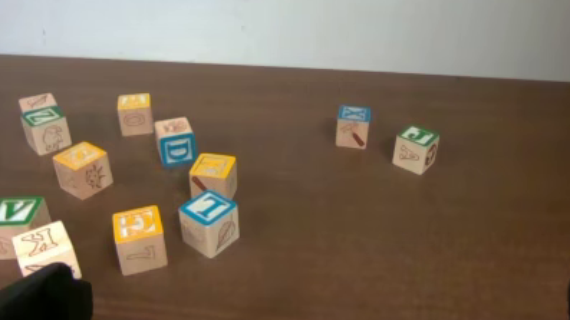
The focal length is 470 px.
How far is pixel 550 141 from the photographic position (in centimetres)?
48.5

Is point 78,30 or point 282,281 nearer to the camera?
point 282,281

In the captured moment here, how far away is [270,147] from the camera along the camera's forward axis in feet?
1.520

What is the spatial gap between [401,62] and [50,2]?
0.470 metres

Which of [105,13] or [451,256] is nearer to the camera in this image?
[451,256]

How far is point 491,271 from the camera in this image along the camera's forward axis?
33.2 centimetres

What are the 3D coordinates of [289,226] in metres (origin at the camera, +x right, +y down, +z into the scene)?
(0.004, 0.051, 0.369)

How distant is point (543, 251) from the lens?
1.144ft

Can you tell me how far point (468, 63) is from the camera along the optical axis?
614 mm

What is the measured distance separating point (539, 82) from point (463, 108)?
0.520ft

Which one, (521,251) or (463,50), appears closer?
(521,251)

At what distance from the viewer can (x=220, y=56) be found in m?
0.634

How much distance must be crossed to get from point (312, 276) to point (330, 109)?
0.251 metres

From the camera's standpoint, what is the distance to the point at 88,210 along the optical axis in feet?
1.250

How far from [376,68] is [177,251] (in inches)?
15.64

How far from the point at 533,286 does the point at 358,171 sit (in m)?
0.171

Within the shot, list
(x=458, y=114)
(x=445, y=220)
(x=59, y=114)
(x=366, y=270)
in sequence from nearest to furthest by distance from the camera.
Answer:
(x=366, y=270), (x=445, y=220), (x=59, y=114), (x=458, y=114)

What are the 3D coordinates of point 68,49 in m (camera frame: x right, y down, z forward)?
(-0.298, -0.153, 0.642)

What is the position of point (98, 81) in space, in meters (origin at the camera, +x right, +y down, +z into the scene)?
(-0.232, -0.099, 0.585)

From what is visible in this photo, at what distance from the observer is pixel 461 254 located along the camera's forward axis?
13.57 inches

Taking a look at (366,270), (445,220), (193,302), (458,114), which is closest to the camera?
(193,302)

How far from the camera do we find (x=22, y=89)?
561 mm

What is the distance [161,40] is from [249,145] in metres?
0.254
